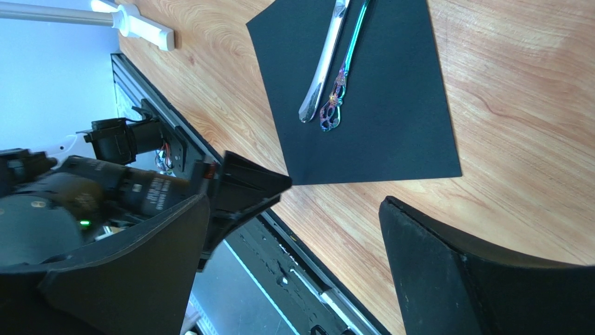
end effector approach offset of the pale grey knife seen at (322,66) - 0.172 m.
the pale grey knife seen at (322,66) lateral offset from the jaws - 0.028 m right.
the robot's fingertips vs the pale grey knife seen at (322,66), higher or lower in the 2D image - Lower.
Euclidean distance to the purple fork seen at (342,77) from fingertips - 0.166 m.
